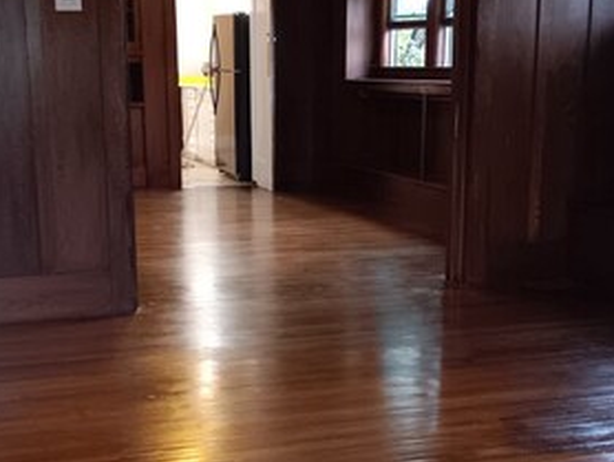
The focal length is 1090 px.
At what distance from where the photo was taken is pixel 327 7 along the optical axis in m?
10.9

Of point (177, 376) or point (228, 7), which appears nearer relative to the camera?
point (177, 376)

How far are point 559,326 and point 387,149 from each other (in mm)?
4416

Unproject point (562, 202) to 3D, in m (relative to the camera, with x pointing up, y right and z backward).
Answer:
(0.17, 1.58, -6.82)

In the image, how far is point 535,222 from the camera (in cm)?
679

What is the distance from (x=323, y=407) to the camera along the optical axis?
14.4 feet

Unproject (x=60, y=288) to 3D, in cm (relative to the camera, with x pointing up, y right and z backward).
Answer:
(-32, -135, -593)

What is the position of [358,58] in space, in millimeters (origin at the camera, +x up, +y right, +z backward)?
(1622, 489, -10537)

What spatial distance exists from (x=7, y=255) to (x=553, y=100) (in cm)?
335

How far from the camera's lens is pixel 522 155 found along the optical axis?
6.69 m

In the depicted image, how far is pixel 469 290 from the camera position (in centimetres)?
663

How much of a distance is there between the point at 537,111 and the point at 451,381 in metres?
2.45

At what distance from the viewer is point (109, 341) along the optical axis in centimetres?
546

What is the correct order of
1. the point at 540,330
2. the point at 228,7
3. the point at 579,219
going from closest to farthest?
the point at 540,330, the point at 579,219, the point at 228,7

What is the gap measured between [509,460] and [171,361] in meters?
1.87

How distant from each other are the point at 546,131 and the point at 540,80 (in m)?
0.31

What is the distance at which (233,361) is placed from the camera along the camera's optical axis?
5.08 meters

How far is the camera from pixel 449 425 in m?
4.20

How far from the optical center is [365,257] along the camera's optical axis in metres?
7.67

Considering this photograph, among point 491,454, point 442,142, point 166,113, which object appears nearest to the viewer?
point 491,454

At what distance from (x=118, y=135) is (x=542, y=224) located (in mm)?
2674

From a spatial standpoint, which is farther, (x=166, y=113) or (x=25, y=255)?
(x=166, y=113)

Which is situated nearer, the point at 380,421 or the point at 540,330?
the point at 380,421
